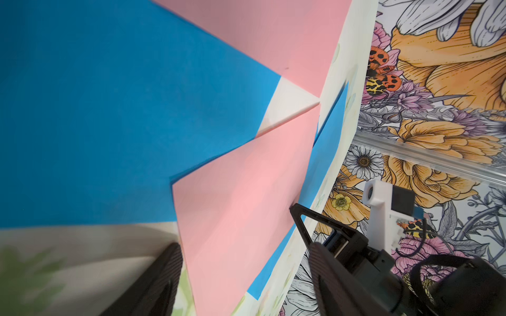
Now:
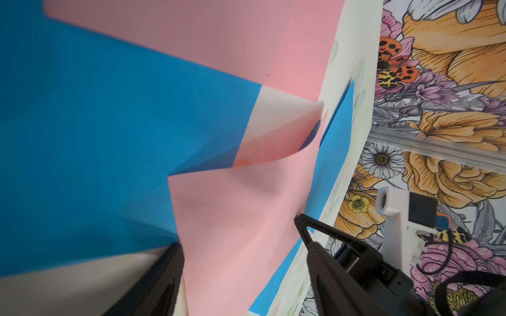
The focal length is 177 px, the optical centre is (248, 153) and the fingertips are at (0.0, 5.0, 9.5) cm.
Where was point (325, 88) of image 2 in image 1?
[326, 85]
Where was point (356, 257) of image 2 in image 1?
[345, 241]
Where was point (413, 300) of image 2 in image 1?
[392, 279]
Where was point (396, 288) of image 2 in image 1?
[380, 265]
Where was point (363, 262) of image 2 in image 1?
[352, 245]
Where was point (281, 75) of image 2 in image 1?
[295, 69]
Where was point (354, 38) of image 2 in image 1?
[351, 44]
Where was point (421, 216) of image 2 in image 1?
[401, 206]
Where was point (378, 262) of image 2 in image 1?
[364, 245]
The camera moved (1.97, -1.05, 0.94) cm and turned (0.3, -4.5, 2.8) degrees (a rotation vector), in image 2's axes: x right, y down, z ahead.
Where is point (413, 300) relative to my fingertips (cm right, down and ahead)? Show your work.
Same point in image 1: (392, 279)
Lens distortion: small
Without the rotation = (392, 279) rotated by (-0.3, 4.5, -2.8) degrees = (424, 282)
Disparity in y = 282 - 300 = -18 px
Pixels from centre = 282 - 153 = 129 px
Depth = (focal length · move down - pixels from centre · move ahead) / disparity = (177 · (-1.05) - 129 · 0.94) / (-18) = (-185.85 - 121.26) / (-18) = -307.11 / (-18) = 17.1 cm
Right of the camera ≈ 16.0 cm
Down from the camera ≈ 13.3 cm
From the fingertips = (right, down, depth) - fingertips = (16.0, 13.3, 17.1) - (0.0, 5.0, 9.5) = (16.0, 8.3, 7.6) cm
Between the fingers? no
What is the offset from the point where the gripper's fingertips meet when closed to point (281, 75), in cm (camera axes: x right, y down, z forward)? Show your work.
Same point in image 1: (295, 69)
Lens distortion: small
Without the rotation = (295, 69) rotated by (-0.3, 4.5, -2.8) degrees = (306, 66)
Disparity in x = 306 - 281 = 25 px
Pixels from centre = 306 - 248 = 58 px
Depth = (focal length · move right - pixels from centre · move ahead) / disparity = (177 · 1.97 - 58 · 0.94) / 25 = (348.69 - 54.52) / 25 = 294.17 / 25 = 11.8 cm
Right of the camera ≈ 2.2 cm
Down from the camera ≈ -4.9 cm
From the fingertips = (right, down, depth) - fingertips = (2.2, -4.9, 11.8) - (0.0, 5.0, 9.5) = (2.2, -9.9, 2.3) cm
Between the fingers? no
